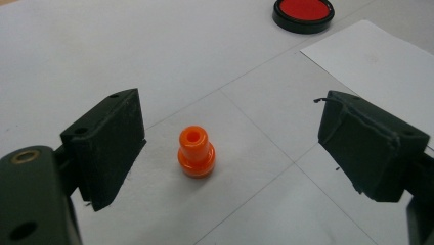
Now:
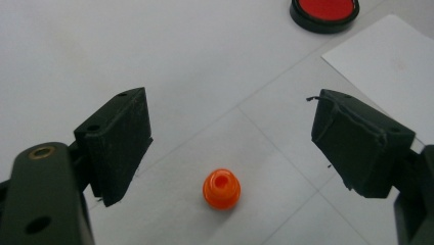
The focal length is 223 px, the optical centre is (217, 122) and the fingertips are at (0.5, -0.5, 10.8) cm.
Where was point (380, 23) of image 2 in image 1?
[354, 27]
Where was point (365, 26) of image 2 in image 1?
[341, 28]
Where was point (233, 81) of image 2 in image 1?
[217, 68]
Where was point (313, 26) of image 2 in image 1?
[293, 25]
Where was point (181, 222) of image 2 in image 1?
[155, 188]
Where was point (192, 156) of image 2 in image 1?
[172, 130]
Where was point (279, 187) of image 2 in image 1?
[256, 158]
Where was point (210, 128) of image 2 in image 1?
[192, 106]
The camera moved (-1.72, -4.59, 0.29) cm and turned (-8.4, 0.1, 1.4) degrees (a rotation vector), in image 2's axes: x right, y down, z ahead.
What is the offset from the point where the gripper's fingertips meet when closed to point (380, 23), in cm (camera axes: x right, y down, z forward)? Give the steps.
Same point in image 1: (354, 27)
Lens distortion: small
Corrected for the turn = (354, 27) rotated by (8.4, -0.1, -1.4) degrees = (361, -18)
Shift in y = -18 - 23 = -41 px
Pixels from centre = -18 - 122 = -140 px
Depth = (focal length * move down - pixels from centre * move ahead) / shift = (223 * (-4.59) - (-140) * 0.29) / (-41) = (-1023.57 - (-40.6)) / (-41) = -982.97 / (-41) = 24.0 cm
Right of the camera ≈ 17.8 cm
Down from the camera ≈ -10.7 cm
From the fingertips = (right, down, depth) - fingertips = (17.8, -10.7, 24.0) - (0.5, -0.5, 10.8) = (17.3, -10.2, 13.2) cm
Between the fingers? no
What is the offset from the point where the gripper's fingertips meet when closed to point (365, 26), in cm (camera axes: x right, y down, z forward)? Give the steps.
Same point in image 1: (341, 28)
Lens distortion: small
Corrected for the turn = (341, 28) rotated by (8.4, -0.1, -1.4) degrees = (347, -17)
Shift in y = -17 - 26 = -43 px
Pixels from centre = -17 - 122 = -139 px
Depth = (focal length * move down - pixels from centre * move ahead) / shift = (223 * (-4.59) - (-139) * 0.29) / (-43) = (-1023.57 - (-40.31)) / (-43) = -983.26 / (-43) = 22.9 cm
Right of the camera ≈ 15.5 cm
Down from the camera ≈ -10.0 cm
From the fingertips = (right, down, depth) - fingertips = (15.5, -10.0, 22.9) - (0.5, -0.5, 10.8) = (15.0, -9.5, 12.1) cm
Between the fingers? no
